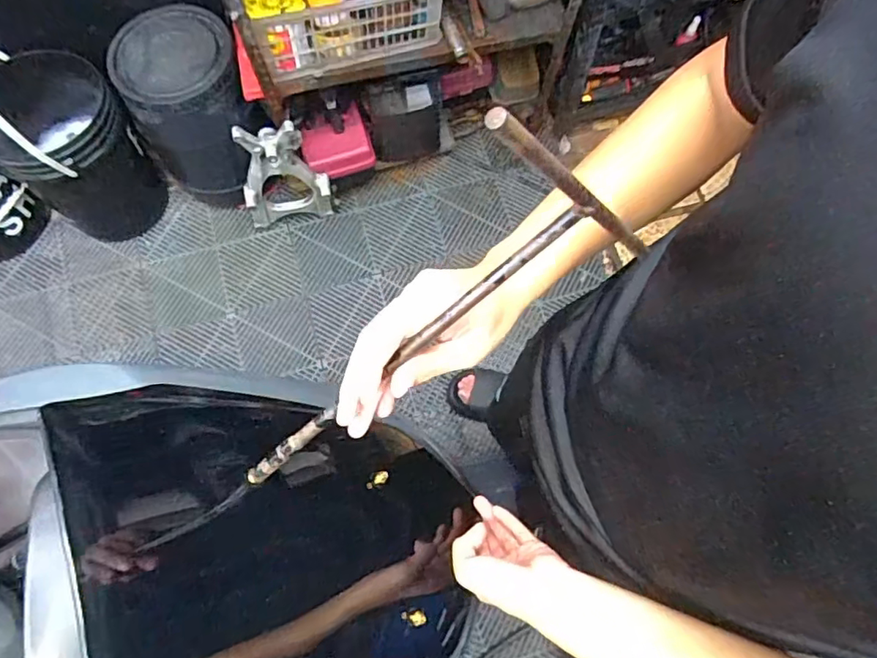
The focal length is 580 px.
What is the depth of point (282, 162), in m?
1.376
